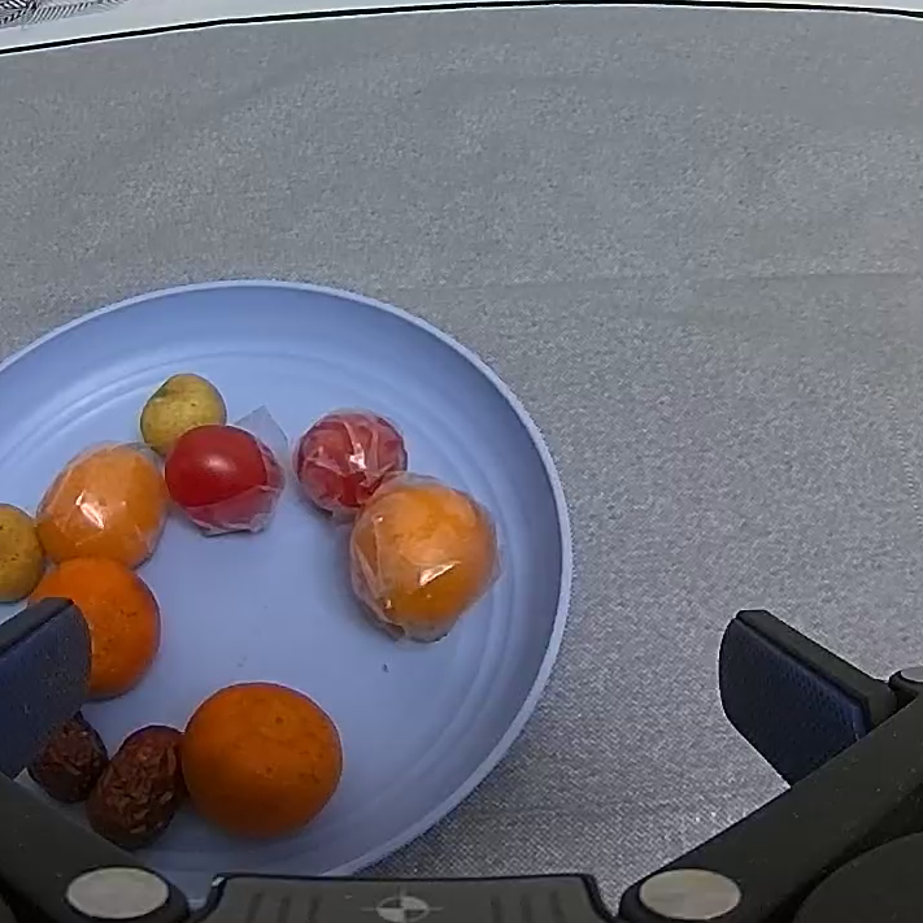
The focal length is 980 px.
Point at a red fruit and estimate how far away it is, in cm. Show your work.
Location: (345, 455)
Opposite edges: (306, 492), (389, 422)
Span in the image = √((389 - 306)² + (492 - 422)²) = 109 px
Real span ≈ 3.2 cm
Depth = focal length × real span / span in the image = 980 × 3.2 / 109 = 28.8 cm
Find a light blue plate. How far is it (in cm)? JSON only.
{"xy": [252, 606], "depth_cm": 27.3}
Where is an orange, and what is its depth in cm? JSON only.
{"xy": [122, 618], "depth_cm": 24.7}
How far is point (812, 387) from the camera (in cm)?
31.0
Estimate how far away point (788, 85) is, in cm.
42.8
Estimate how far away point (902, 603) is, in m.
0.254
